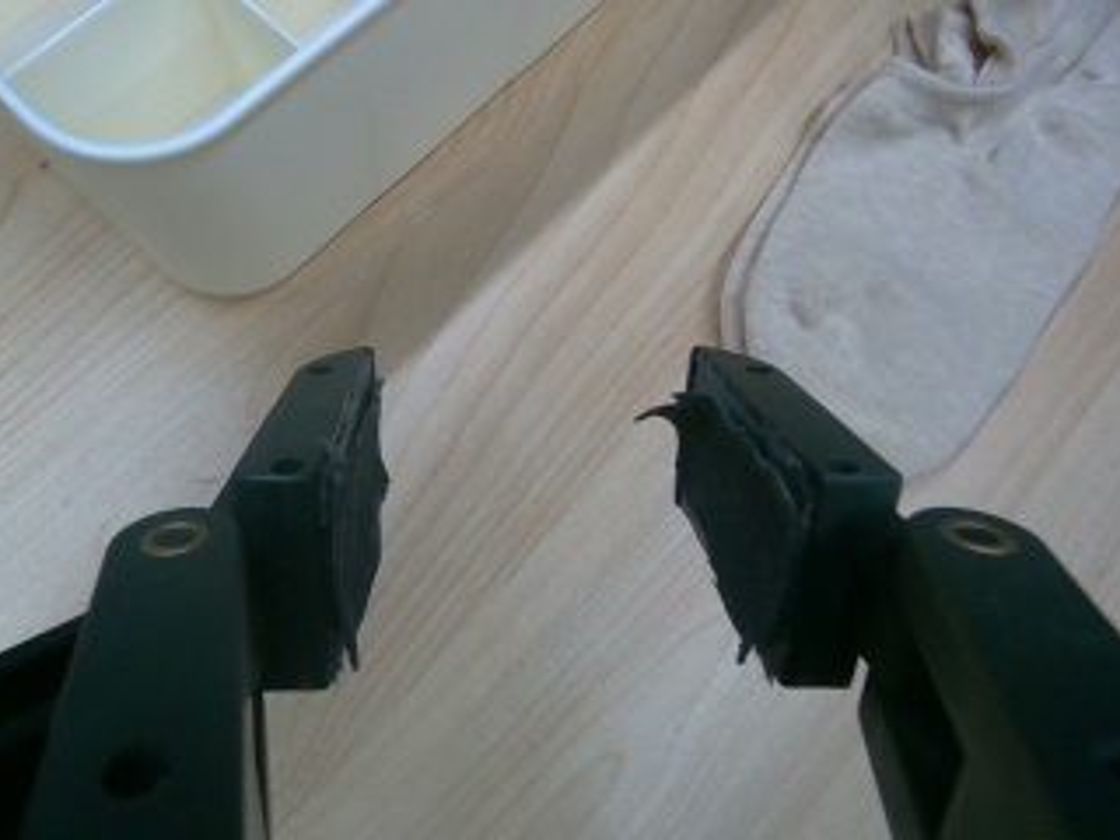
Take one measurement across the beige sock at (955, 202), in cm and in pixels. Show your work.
Real size ≈ 8.7 cm
Opposite edges: (825, 117), (1071, 278)
Size in pixels = √((1071 − 825)² + (278 − 117)²) = 294 px
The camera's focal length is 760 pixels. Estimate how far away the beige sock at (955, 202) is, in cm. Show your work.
Depth = focal length × real size / size in pixels = 760 × 8.7 / 294 = 22.5 cm
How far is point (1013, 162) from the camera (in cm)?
23.6
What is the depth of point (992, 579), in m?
0.067
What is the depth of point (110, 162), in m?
0.136
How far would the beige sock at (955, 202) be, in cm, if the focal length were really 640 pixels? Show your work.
Depth = focal length × real size / size in pixels = 640 × 8.7 / 294 = 18.9 cm
